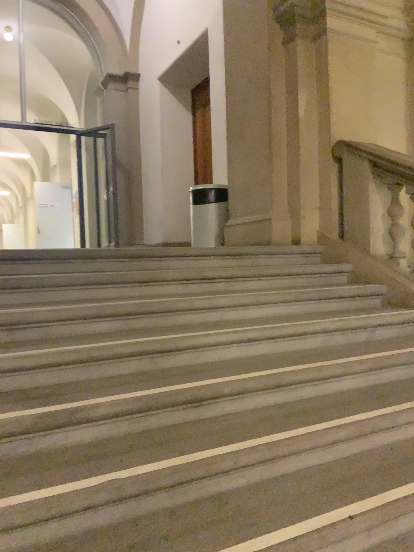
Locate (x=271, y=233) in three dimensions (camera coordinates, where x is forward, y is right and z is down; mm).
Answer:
(4000, 571, -323)

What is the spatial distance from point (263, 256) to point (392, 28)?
2.55 meters

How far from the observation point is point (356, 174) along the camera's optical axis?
363 cm

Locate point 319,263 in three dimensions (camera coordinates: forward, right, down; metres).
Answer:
(3.54, 0.87, -0.05)

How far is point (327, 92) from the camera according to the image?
3812 mm

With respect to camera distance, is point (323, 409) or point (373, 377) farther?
point (373, 377)

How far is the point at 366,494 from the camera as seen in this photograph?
1.63 metres

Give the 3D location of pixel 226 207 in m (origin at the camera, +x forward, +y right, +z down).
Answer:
(4.67, 0.21, -0.64)

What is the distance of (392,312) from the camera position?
309 centimetres

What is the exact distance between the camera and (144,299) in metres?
2.65

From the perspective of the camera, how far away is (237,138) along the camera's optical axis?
4.33m

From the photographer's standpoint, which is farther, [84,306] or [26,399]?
[84,306]

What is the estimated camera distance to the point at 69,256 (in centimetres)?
294

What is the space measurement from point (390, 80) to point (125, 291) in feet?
10.7

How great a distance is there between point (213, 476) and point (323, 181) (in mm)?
2800

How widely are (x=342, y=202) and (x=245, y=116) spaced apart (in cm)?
125

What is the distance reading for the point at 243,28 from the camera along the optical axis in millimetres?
4188

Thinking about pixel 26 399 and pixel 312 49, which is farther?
pixel 312 49

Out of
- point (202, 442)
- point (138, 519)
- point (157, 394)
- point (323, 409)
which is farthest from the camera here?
point (323, 409)

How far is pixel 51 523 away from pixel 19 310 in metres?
1.13

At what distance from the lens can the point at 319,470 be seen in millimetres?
1782

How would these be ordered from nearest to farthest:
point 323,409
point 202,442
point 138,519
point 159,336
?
point 138,519, point 202,442, point 323,409, point 159,336

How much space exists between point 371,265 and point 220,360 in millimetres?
1661
